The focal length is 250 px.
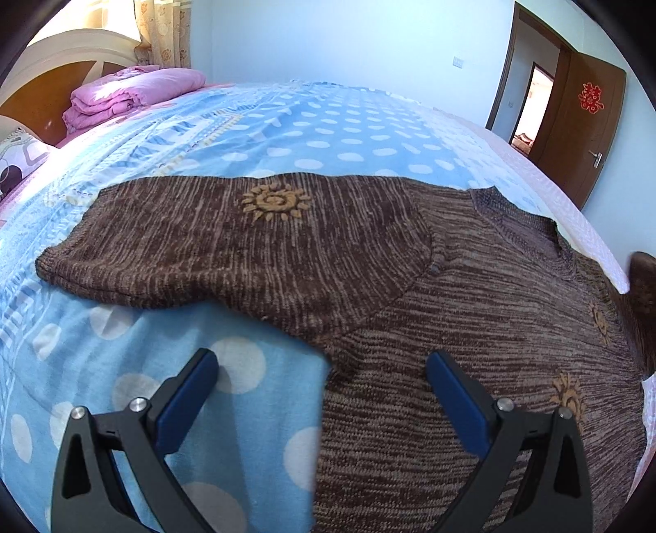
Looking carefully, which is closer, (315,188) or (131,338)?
(131,338)

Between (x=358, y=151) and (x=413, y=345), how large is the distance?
0.249 m

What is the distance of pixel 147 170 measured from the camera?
202mm

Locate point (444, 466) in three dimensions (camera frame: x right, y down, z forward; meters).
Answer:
(0.050, 0.077, 0.070)

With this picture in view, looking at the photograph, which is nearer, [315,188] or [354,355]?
[354,355]

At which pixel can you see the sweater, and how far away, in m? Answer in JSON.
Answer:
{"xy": [472, 349], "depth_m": 0.108}

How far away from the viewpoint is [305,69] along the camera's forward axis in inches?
65.34

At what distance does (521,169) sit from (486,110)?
6.847ft

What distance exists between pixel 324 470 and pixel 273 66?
259.4 centimetres

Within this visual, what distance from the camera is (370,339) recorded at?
0.361 feet

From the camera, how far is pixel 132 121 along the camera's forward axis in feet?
1.245

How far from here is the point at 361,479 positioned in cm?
6.9

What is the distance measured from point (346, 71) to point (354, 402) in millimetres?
2425

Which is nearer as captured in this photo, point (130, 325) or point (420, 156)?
point (130, 325)

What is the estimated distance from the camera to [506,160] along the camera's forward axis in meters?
0.416

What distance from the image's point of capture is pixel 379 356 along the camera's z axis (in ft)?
0.342

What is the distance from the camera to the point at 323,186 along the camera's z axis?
0.643ft

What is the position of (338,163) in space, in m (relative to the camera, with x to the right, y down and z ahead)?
(0.019, -0.120, 0.244)
